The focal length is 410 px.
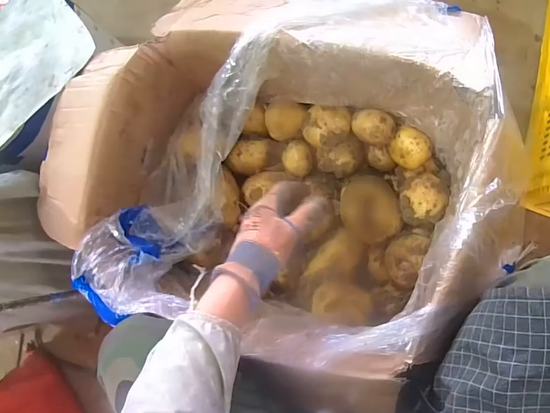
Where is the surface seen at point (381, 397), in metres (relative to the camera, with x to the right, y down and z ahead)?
(0.125, 0.232, 0.448)

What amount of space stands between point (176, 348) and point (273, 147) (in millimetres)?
411

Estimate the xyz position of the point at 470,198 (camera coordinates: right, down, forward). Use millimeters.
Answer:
(202, -12, 393)

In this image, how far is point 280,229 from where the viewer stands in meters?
0.40

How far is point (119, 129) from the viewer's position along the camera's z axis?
0.54 m

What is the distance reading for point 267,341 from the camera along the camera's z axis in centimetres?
45.3

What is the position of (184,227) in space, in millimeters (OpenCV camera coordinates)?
(-132, 27, 587)

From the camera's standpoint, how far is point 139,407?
1.044ft

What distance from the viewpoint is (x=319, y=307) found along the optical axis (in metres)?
0.56

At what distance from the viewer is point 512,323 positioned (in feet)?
1.00

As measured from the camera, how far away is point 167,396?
320 mm

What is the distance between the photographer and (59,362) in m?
0.89

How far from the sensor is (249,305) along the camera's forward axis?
0.38 meters

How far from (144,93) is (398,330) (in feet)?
1.53
